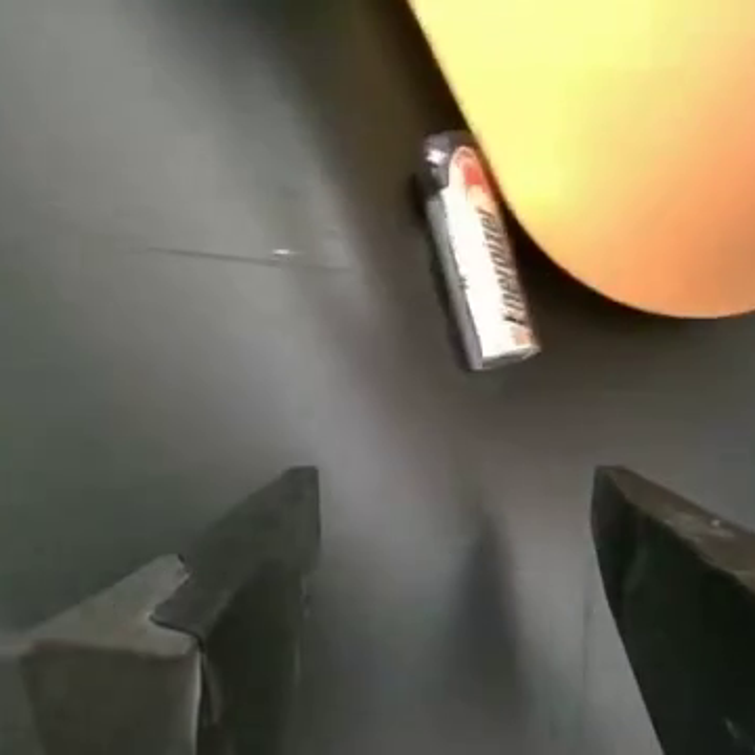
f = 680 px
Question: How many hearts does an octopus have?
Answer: Three hearts

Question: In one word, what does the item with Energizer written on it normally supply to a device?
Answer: Power

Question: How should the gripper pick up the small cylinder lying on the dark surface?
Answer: Grip it gently across its sides

Question: Work out how much the end effector should move sideways and vertically to point at the red label near [477, 250]. Use cm. Digits only. Positive means right and up.
Answer: +0.8, +3.2

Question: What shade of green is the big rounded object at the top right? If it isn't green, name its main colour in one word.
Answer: Orange

Question: Along the approach vector, what's the offset from the TCP to the red label near [477, 250] (cm)? Digits only.
Answer: 4.2

